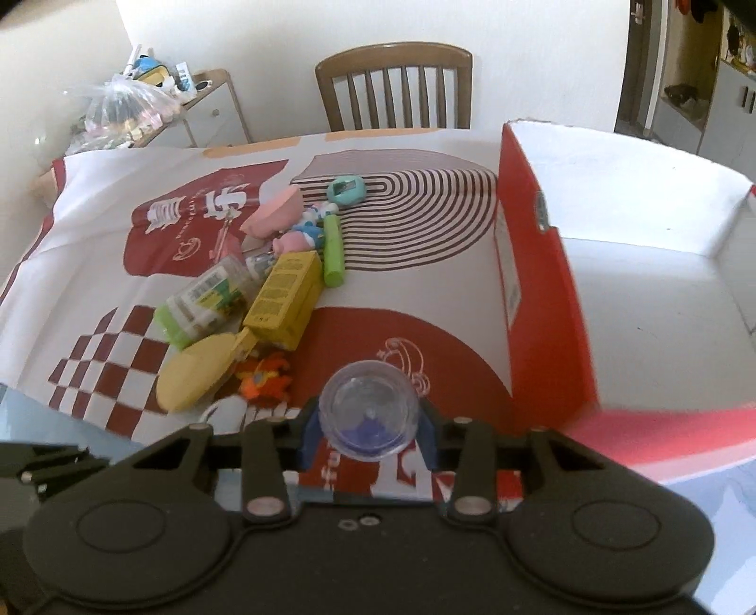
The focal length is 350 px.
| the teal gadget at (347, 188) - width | 4 cm |
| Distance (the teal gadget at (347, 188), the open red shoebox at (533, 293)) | 22 cm |
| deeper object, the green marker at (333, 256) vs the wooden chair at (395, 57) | The wooden chair |
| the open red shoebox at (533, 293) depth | 17 cm |
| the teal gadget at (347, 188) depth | 33 cm |
